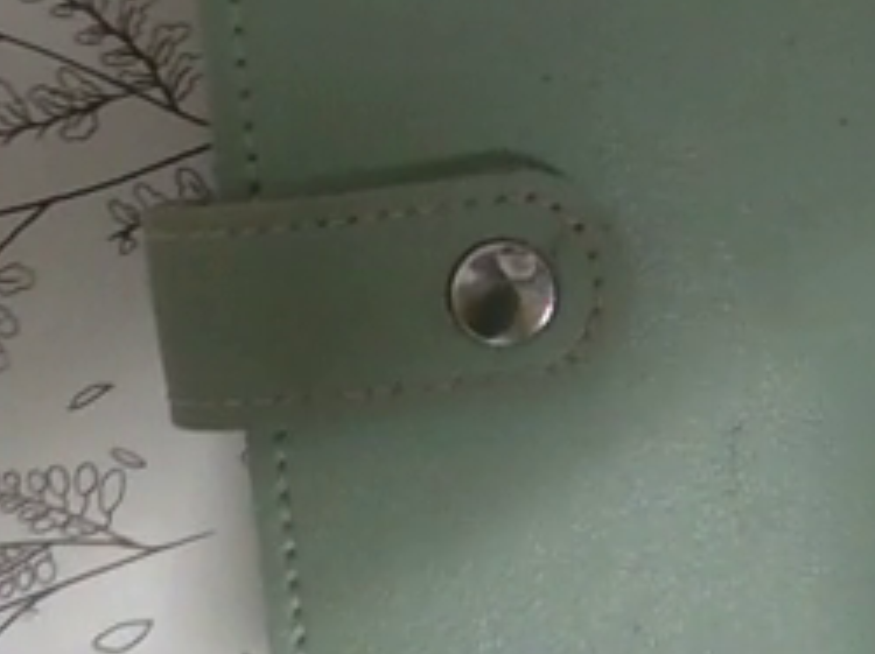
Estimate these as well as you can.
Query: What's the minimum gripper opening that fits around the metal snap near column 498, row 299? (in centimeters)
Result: 1.0 centimeters
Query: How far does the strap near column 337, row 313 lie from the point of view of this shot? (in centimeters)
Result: 12.7 centimeters
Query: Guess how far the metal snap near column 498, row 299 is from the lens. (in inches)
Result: 5.0 inches
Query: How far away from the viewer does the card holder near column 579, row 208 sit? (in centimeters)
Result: 12.8 centimeters
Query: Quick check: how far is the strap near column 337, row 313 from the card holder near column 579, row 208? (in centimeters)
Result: 2.5 centimeters
